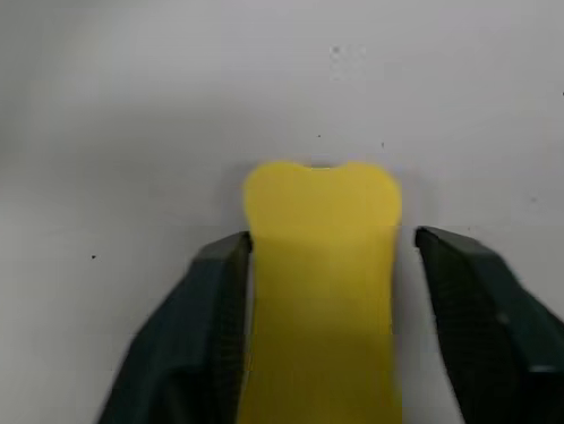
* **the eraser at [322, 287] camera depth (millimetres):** 96
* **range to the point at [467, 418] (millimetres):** 75
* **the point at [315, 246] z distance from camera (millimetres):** 99
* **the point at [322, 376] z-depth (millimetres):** 89
